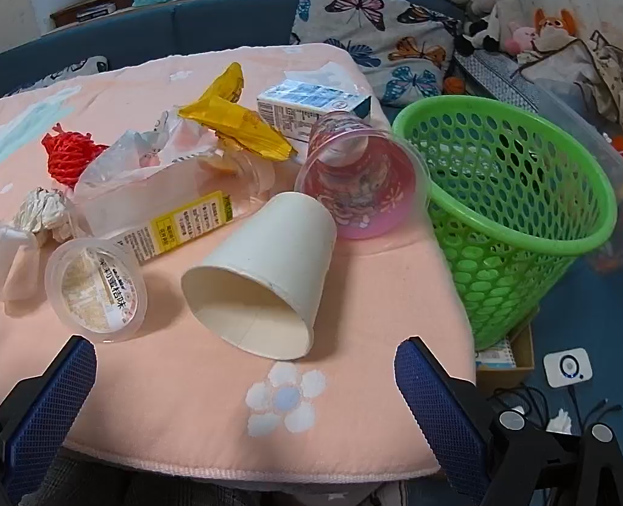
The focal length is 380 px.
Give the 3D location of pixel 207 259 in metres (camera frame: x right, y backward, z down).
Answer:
(-0.051, -0.180, 0.003)

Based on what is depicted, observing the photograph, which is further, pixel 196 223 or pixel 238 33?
pixel 238 33

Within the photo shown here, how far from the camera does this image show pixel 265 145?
0.828ft

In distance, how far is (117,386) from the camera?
18.8 cm

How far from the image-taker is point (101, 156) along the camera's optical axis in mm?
223

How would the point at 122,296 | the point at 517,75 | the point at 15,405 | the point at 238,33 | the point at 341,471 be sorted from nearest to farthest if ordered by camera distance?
the point at 15,405 → the point at 341,471 → the point at 122,296 → the point at 517,75 → the point at 238,33

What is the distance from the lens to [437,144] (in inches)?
17.88

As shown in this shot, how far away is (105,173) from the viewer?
21.7 cm

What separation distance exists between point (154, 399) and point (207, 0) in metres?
1.435

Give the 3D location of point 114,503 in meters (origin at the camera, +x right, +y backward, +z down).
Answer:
(-0.159, -0.239, 0.225)

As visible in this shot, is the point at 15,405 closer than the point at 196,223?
Yes

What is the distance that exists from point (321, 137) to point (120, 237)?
0.506ft

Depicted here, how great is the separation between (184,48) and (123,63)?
269 mm

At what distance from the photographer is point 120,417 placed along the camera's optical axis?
0.574ft

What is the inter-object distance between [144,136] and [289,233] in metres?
0.142

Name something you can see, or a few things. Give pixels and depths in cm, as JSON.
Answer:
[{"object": "green basket", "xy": [510, 206], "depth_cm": 49.5}, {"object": "white paper cup", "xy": [266, 281], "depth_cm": 16.7}, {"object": "table", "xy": [180, 414], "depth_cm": 18.1}]

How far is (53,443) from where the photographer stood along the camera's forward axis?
2.71 inches

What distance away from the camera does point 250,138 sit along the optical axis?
0.817ft
